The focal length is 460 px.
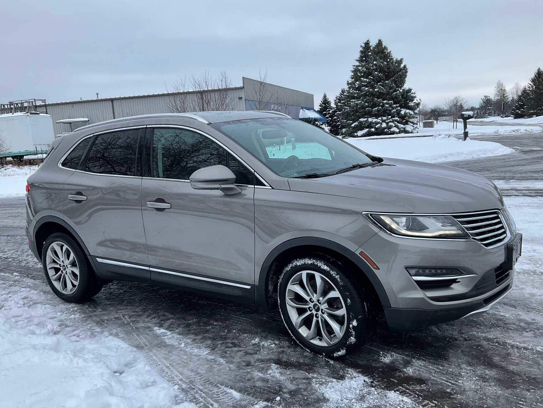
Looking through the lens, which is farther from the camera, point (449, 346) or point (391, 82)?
point (391, 82)

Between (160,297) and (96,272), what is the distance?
0.71 metres

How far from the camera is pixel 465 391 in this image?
2.87m

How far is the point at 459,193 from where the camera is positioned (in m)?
3.23

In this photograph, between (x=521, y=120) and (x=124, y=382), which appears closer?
(x=124, y=382)

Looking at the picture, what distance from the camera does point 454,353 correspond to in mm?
3356

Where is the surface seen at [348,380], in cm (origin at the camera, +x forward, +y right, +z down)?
(309, 51, 118)

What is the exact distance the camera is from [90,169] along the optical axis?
15.3 feet

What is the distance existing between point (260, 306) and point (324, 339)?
1.90ft

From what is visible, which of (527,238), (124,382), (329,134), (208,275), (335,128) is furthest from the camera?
(335,128)

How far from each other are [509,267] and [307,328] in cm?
150

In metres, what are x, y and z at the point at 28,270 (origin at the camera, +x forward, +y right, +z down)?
(6.18, -3.22, 0.88)

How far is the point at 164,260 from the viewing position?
4054 mm

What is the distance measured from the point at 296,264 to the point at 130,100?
4200cm

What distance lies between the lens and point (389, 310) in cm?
304

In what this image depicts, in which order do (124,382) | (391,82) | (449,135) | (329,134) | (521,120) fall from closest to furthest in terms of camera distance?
(124,382)
(329,134)
(449,135)
(391,82)
(521,120)

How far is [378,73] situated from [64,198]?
1412 inches

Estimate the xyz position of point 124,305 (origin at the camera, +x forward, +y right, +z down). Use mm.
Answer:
(4792, -1519, 1044)

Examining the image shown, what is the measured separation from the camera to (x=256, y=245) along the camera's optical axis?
3500mm

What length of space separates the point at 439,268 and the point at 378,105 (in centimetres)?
3600

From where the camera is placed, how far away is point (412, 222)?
116 inches

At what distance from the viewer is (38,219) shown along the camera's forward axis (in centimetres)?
503

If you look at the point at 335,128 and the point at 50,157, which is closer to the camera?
the point at 50,157
